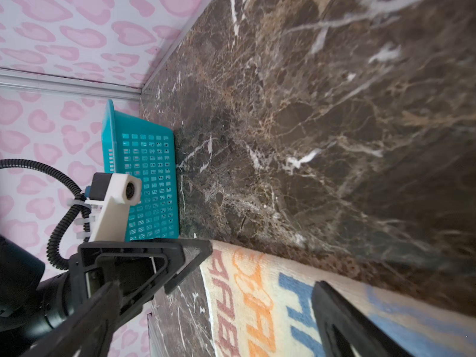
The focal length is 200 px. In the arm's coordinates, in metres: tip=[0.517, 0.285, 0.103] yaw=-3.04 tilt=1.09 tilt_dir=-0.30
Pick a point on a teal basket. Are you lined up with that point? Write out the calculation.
Teal basket: pixel (137, 142)
Going straight down, the gripper lands at: (322, 248)
Error right in the picture ≈ -0.255 m
Error up in the picture ≈ 0.079 m
Picture right, in the arm's axes = (cos(yaw), sin(yaw)) = (cos(-3.04), sin(-3.04)) = (-0.995, -0.101)
Picture up, in the arm's axes = (-sin(yaw), cos(yaw)) = (0.101, -0.995)
Move = error right * picture right + error up * picture up = -0.255 * (-0.995, -0.101) + 0.079 * (0.101, -0.995) = (0.262, -0.053) m
Target = tip + move = (0.517, 0.285) + (0.262, -0.053) = (0.779, 0.232) m
Length of the move = sqrt(0.262^2 + (-0.053)^2) = 0.267 m
Lined up (within 0.02 m)? 0.267 >= 0.02, so no
